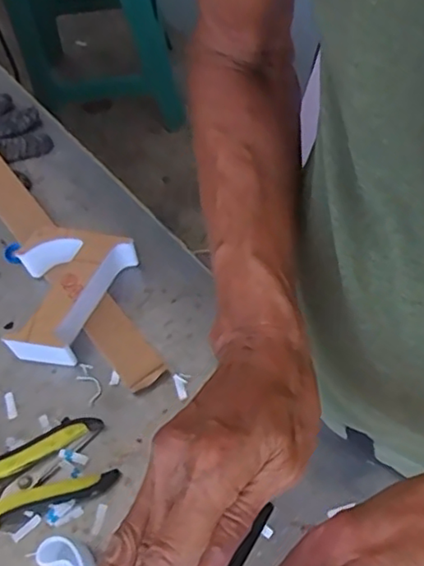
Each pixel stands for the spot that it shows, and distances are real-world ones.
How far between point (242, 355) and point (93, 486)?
0.260 m

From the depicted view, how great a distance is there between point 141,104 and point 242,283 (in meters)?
1.470

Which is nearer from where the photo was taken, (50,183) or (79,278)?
(79,278)

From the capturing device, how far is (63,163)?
0.692m

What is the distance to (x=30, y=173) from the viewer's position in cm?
68.0

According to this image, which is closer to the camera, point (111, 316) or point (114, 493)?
point (114, 493)

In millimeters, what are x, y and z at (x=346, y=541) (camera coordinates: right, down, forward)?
(61, 118, 254)

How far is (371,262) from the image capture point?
317 millimetres

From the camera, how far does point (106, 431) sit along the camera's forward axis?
528mm

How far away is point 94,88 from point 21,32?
212 mm

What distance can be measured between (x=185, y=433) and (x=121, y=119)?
1.590 metres

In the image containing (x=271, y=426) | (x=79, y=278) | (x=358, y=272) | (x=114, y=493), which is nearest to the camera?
(x=271, y=426)

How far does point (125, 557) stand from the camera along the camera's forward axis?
26.4 cm

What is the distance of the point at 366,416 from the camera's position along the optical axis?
37.4 centimetres

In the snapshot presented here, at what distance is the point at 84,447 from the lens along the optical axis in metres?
0.520

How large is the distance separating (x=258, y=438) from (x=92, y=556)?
291 mm

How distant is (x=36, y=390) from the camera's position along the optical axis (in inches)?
21.82

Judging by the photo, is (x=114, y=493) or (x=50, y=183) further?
(x=50, y=183)

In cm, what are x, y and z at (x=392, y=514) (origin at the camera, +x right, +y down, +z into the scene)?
(8.4, 10.8, 25.8)

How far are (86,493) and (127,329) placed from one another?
0.504 ft

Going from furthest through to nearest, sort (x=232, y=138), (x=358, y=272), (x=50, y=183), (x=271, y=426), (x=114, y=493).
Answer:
(x=50, y=183), (x=114, y=493), (x=232, y=138), (x=358, y=272), (x=271, y=426)

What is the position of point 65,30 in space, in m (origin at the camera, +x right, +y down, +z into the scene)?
(-0.455, -0.804, 2.010)

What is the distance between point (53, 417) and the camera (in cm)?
54.1
